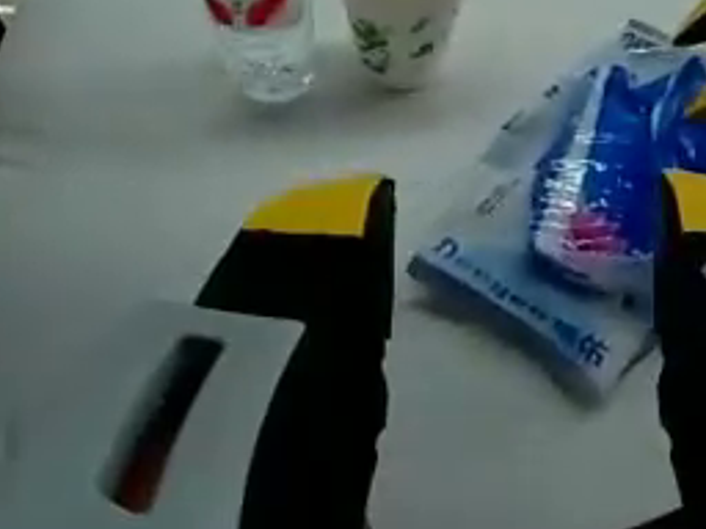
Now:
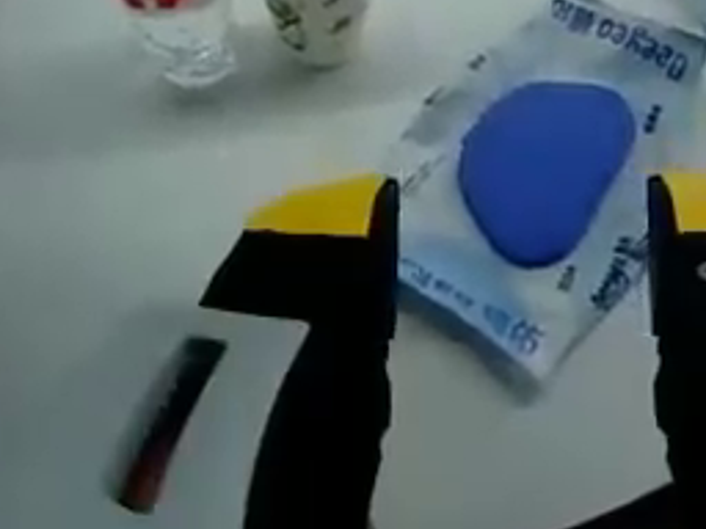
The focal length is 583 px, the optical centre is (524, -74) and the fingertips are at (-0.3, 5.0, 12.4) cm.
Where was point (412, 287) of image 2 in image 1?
[489, 300]
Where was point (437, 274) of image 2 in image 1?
[512, 289]
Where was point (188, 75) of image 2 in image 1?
[266, 91]
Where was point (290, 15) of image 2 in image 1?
[376, 38]
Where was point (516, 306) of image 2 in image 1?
[584, 321]
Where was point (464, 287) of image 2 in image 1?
[537, 302]
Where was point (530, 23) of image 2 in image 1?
[600, 55]
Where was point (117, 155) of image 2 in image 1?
[190, 165]
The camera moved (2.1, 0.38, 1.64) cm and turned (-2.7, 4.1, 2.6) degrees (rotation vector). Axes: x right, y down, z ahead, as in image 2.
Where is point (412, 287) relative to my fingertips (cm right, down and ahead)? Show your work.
Match in image 1: (489, 300)
Lens distortion: too large to triangulate
Estimated depth ≈ 18.8 cm
Right of the camera ≈ -4.3 cm
Down from the camera ≈ 13.7 cm
From the fingertips = (right, down, depth) - fingertips = (-4.3, 13.7, 18.8) - (-0.3, 5.0, 12.4) = (-4.0, 8.7, 6.4) cm
If I closed now, would that point be between the fingertips? no
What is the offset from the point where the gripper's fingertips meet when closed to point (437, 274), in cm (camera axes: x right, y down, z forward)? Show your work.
Match in image 1: (512, 289)
Lens distortion: too large to triangulate
Estimated depth ≈ 20.6 cm
Right of the camera ≈ -3.6 cm
Down from the camera ≈ 14.2 cm
From the fingertips = (right, down, depth) - fingertips = (-3.6, 14.2, 20.6) - (-0.3, 5.0, 12.4) = (-3.3, 9.2, 8.2) cm
If I closed now, would that point be between the fingertips? no
